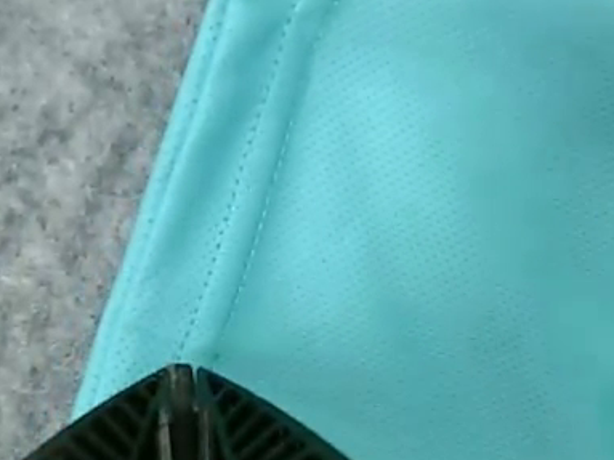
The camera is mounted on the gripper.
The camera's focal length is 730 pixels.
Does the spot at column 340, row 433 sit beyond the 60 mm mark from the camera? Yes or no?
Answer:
Yes
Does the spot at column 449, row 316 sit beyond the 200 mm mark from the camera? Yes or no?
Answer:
No
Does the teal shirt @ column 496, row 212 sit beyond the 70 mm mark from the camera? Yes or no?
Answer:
Yes
